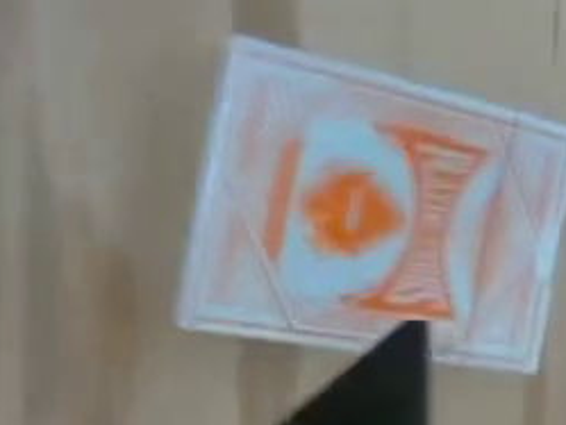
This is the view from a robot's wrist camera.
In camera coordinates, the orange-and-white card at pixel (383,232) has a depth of 18 cm.
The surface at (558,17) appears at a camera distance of 20 cm.
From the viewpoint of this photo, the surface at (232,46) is 17 cm away.
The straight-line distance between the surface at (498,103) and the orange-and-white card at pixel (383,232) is 6 cm.
